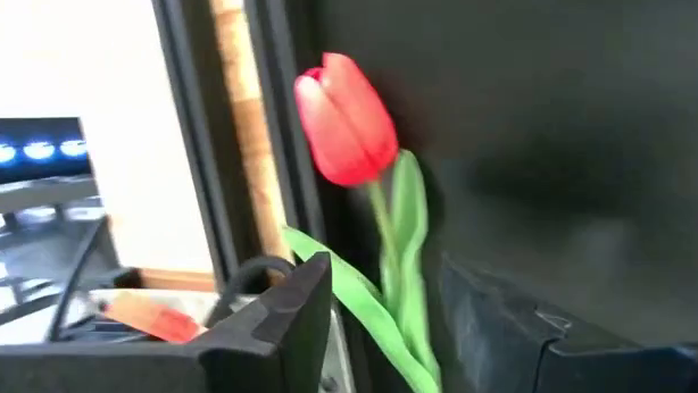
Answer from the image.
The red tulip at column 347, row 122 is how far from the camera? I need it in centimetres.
Around 13.5cm
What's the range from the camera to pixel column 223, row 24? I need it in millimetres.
Around 170mm
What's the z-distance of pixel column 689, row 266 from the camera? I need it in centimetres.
Around 12.1cm
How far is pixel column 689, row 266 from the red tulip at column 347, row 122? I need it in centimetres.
Around 12.6cm
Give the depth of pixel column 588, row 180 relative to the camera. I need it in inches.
Around 5.1in
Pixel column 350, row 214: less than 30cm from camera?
Yes
